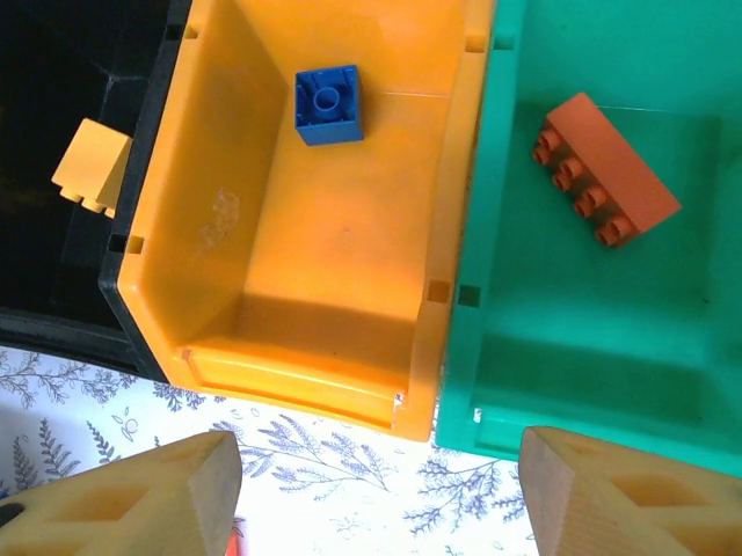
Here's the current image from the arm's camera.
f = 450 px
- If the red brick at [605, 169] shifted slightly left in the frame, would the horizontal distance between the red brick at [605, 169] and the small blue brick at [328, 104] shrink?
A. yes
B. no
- A
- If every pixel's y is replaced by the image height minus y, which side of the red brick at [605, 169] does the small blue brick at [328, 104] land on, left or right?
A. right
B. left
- B
